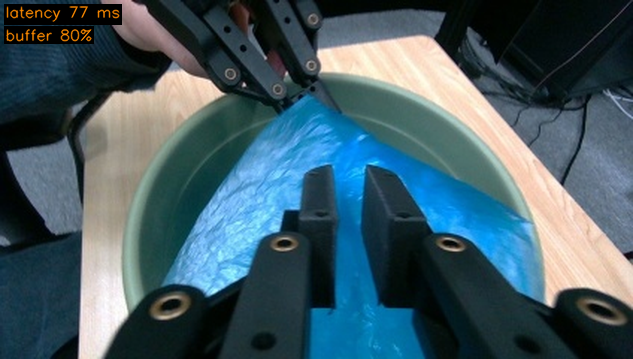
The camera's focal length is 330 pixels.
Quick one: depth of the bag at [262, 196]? About 14.6 cm
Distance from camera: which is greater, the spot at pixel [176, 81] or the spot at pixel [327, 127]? The spot at pixel [176, 81]
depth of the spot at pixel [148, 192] About 17.2 cm
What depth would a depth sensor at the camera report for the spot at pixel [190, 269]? About 13.0 cm
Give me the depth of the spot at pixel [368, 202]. About 10.0 cm
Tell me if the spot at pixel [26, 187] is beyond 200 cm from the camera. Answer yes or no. No
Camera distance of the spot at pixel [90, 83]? About 24.1 cm
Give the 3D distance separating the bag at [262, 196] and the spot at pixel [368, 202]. About 6.0 cm
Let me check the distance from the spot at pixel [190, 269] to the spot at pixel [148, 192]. About 6.4 cm
